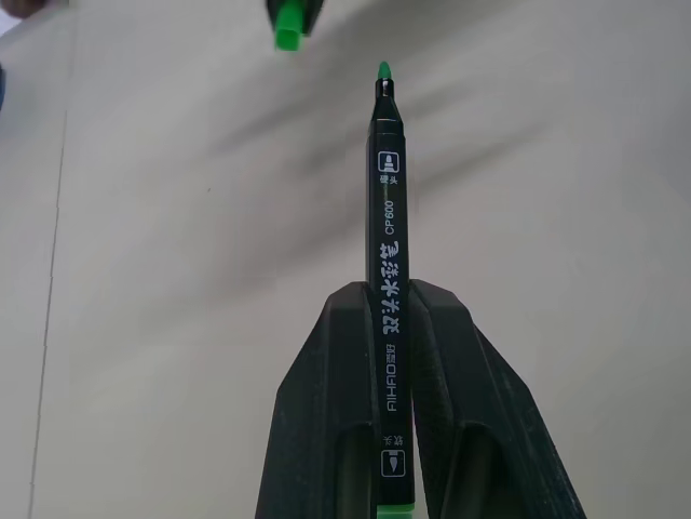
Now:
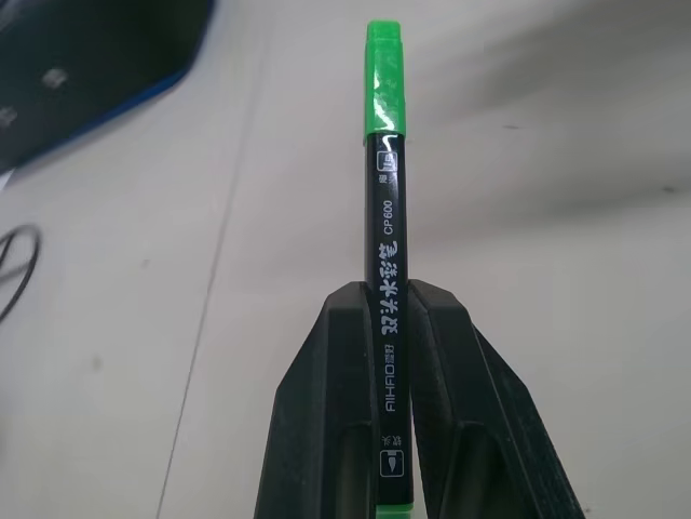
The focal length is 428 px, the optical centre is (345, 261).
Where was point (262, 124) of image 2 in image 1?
[76, 198]
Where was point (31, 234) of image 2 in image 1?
out of view
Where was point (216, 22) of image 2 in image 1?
[5, 105]
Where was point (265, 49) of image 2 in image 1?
[65, 125]
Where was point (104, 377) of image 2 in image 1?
out of view
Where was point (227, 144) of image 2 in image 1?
[41, 225]
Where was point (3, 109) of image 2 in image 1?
out of view
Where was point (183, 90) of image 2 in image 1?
out of view
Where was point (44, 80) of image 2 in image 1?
out of view
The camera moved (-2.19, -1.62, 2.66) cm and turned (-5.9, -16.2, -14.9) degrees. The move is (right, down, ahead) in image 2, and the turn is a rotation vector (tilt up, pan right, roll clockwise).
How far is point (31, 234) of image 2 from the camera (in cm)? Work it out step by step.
In image 1: out of view, so can't triangulate
Estimated depth: about 44.3 cm
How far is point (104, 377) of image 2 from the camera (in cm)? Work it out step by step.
In image 1: out of view, so can't triangulate
Estimated depth: about 27.6 cm
